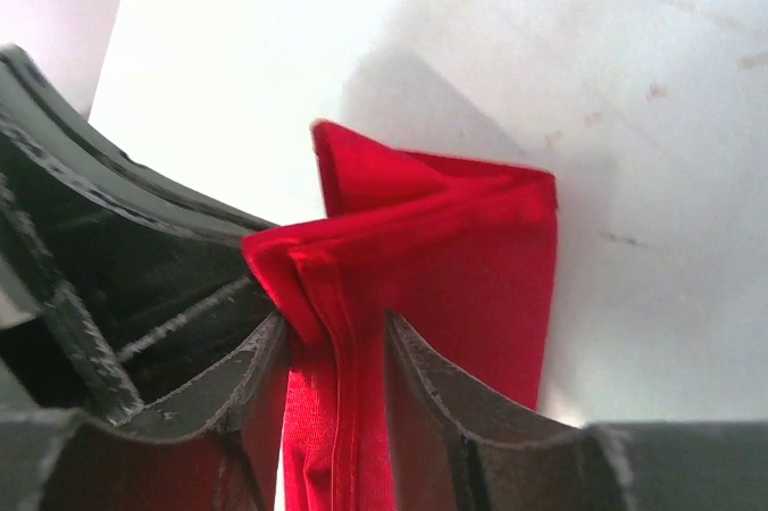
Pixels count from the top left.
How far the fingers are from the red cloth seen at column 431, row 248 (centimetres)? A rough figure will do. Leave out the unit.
4
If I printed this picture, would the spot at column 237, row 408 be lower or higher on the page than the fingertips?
lower
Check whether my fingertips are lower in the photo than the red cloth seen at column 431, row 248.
yes
